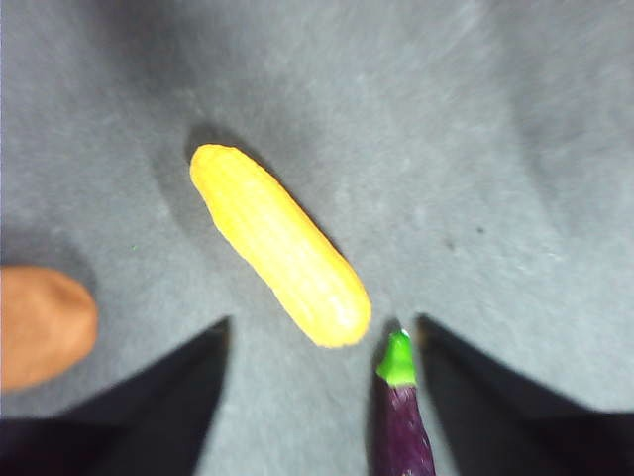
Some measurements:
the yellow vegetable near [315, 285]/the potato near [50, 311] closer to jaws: The yellow vegetable.
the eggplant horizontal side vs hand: Right.
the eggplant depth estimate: 10 in.
